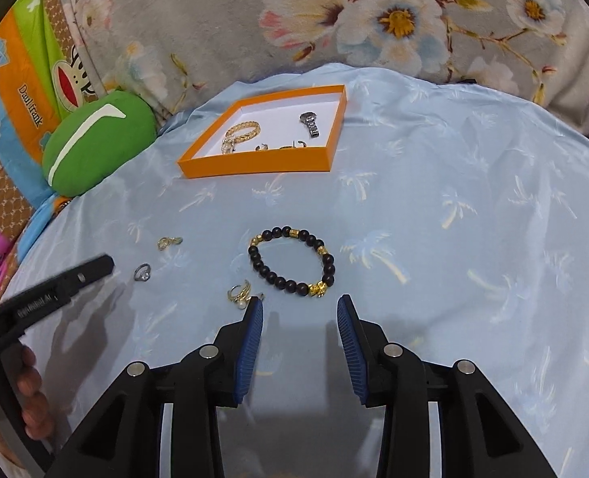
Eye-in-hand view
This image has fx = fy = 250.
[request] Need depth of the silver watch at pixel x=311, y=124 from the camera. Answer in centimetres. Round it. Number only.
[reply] 33
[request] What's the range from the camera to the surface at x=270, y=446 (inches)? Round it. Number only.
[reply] 4
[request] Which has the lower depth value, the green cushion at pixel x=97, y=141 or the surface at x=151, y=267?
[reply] surface at x=151, y=267
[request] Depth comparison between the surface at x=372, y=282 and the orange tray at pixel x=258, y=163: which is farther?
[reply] orange tray at pixel x=258, y=163
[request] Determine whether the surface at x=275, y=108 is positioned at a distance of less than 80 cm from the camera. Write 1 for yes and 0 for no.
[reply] 1
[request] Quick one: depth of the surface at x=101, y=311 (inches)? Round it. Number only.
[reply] 7
